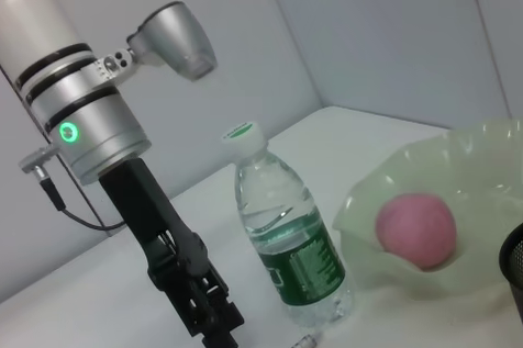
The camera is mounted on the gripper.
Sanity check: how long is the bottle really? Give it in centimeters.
17.7
